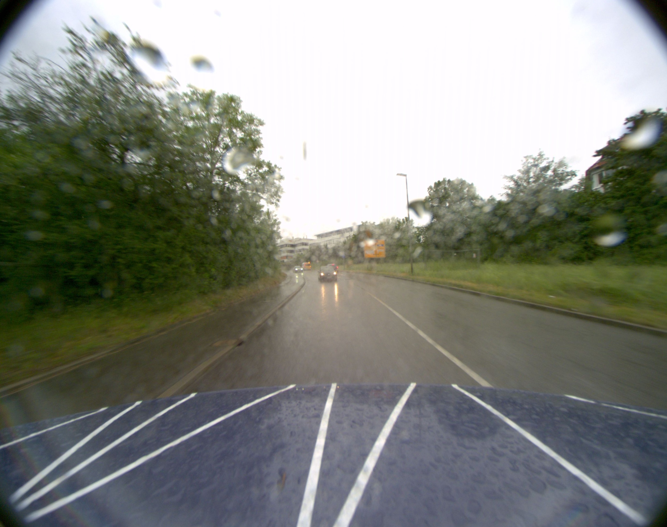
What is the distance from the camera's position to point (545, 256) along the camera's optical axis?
20394mm

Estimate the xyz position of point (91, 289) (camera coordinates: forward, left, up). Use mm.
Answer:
(8145, 8474, -820)

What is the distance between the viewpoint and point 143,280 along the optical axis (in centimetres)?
784

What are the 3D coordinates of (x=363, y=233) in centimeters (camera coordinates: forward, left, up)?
(5335, -659, 755)

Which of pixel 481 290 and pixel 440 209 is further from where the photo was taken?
pixel 440 209

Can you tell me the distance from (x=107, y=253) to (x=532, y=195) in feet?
115

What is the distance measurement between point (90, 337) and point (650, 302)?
12853 millimetres

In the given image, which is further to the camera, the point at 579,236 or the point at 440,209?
the point at 440,209

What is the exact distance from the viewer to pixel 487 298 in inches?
331

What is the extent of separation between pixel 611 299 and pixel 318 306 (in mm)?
8386

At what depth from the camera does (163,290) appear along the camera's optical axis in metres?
8.60

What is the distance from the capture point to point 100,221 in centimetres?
757

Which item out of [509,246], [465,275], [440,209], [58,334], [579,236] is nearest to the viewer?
[58,334]

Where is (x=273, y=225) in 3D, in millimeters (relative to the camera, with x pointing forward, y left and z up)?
(24713, 6491, 4329)

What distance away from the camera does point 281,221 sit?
96.4 ft

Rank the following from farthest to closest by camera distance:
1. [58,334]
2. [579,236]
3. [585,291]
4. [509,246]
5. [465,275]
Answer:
1. [509,246]
2. [579,236]
3. [465,275]
4. [585,291]
5. [58,334]

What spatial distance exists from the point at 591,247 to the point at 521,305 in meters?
17.4

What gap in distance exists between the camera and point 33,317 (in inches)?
274

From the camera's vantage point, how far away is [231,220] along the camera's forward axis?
12.4m

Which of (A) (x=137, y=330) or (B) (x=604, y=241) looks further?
(B) (x=604, y=241)

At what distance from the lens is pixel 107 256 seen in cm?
789

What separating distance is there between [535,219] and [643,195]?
8.60m

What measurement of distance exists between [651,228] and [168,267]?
27.1 m
